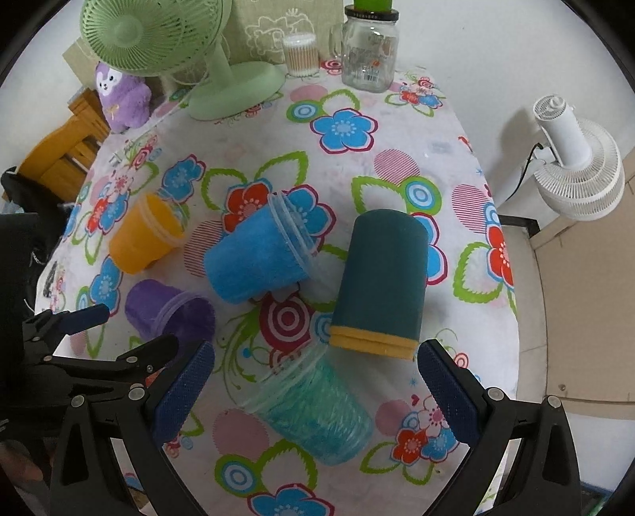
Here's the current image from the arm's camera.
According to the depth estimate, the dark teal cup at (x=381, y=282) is 16 centimeters from the camera.
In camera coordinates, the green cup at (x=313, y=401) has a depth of 13 centimeters.
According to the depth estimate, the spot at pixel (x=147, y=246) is 20 centimeters from the camera.
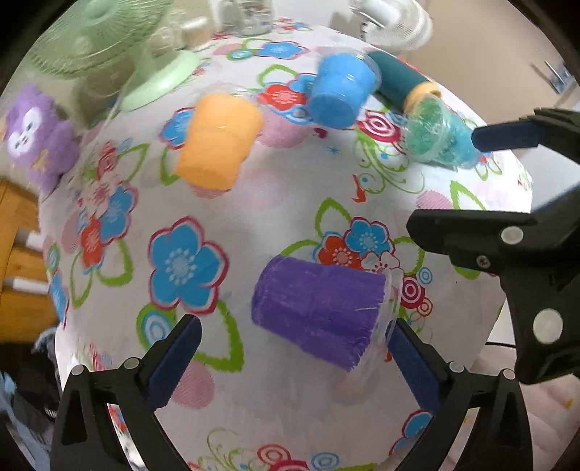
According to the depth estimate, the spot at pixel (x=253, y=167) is 21 centimeters from the camera.
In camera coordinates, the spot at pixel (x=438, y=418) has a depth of 4 centimeters.
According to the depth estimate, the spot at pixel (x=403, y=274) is 18 centimeters from the camera.
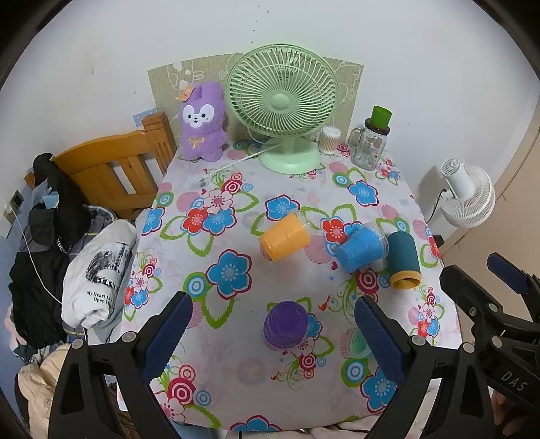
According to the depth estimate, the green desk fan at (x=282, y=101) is 32 centimeters from the camera.
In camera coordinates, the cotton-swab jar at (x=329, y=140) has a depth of 54 centimeters.
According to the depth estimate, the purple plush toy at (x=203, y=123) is 46 centimeters from the camera.
